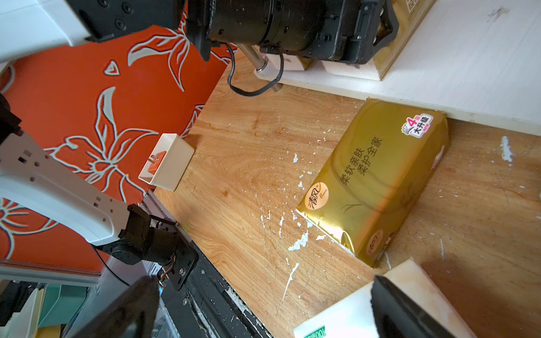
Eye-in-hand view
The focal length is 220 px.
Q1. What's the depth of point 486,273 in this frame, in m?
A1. 0.195 metres.

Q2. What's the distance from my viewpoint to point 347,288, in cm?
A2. 25.3 centimetres.

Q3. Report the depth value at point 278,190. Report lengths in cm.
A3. 38.2 centimetres.

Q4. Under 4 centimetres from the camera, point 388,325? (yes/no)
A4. No.

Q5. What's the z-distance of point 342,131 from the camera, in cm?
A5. 35.5 centimetres.

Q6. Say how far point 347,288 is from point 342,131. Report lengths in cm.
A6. 21.5 centimetres.

